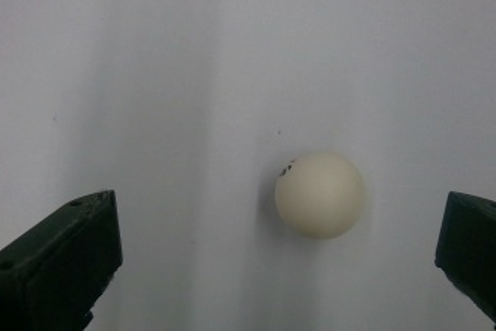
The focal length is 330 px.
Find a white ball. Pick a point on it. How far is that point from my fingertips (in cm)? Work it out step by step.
Where the fingertips would meet: pixel (277, 202), depth ~ 11.4 cm
White ball: pixel (319, 184), depth ~ 13.7 cm
Ahead = object depth - fingertip depth = 13.7 - 11.4 = 2.3 cm
Right of the fingertips ~ 2.0 cm
Down from the fingertips ~ -0.6 cm
Distance = sqrt(ahead**2 + right**2 + down**2) = sqrt(2.3**2 + 2.0**2 + (-0.6)**2) = 3.1 cm
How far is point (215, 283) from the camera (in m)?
0.176
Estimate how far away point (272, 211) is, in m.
0.175
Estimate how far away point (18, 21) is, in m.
0.196
